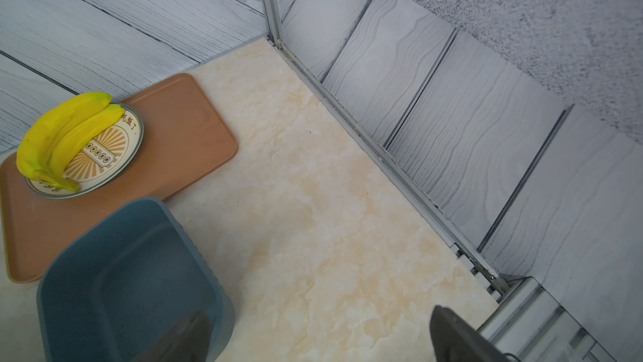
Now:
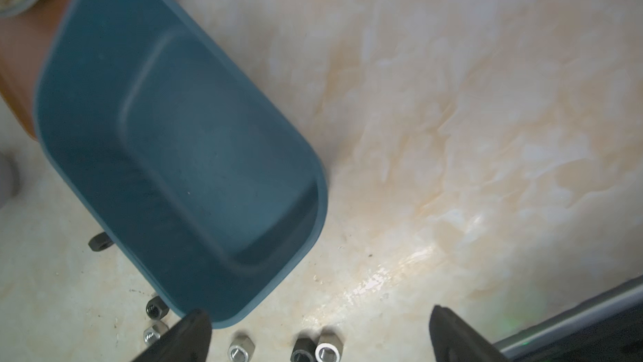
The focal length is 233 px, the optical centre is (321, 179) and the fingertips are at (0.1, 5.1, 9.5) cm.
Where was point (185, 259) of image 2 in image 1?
out of view
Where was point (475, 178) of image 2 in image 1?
[324, 327]
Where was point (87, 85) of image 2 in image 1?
[94, 252]
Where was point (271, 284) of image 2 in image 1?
out of view
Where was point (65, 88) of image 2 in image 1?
[80, 254]
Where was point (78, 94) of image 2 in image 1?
[85, 257]
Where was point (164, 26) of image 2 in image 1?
[158, 222]
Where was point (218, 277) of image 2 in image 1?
out of view
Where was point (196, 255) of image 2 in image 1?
out of view
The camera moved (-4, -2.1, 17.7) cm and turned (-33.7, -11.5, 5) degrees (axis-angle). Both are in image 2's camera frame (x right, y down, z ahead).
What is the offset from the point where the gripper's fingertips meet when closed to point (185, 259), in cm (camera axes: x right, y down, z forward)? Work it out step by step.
Same point in image 1: out of view, so can't triangulate
Depth by eye: about 22.4 cm
Right of the camera: about -13.1 cm
Down from the camera: about 7.1 cm
Offset = (right, down, depth) - fingertips = (-13.1, 7.1, 22.4) - (0.1, 5.1, 9.5) = (-13.2, 2.0, 12.9) cm
Between the fingers? no
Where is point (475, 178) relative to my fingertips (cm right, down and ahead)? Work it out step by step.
Same point in image 1: (324, 327)
Lens distortion: small
Corrected for the turn = (324, 327) rotated by (33.7, 11.5, -5) degrees = (374, 172)
Parallax in x = 374 - 475 = -101 px
Pixels from centre = 374 - 321 = 53 px
Depth = (focal length * move right - pixels from centre * move ahead) / parallax = (233 * (-4) - 53 * 17.7) / (-101) = (-932 - 938.1) / (-101) = -1870.1 / (-101) = 18.5 cm
Right of the camera = (x - centre x) * depth / focal length = (475 - 321) * 18.5 / 233 = 12.2 cm
Down from the camera = (y - centre y) * depth / focal length = (178 - 179) * 18.5 / 233 = -0.1 cm
Offset = (right, down, depth) - fingertips = (12.2, -0.1, 18.5) - (0.1, 5.1, 9.5) = (12.1, -5.2, 9.0) cm
Between the fingers? no
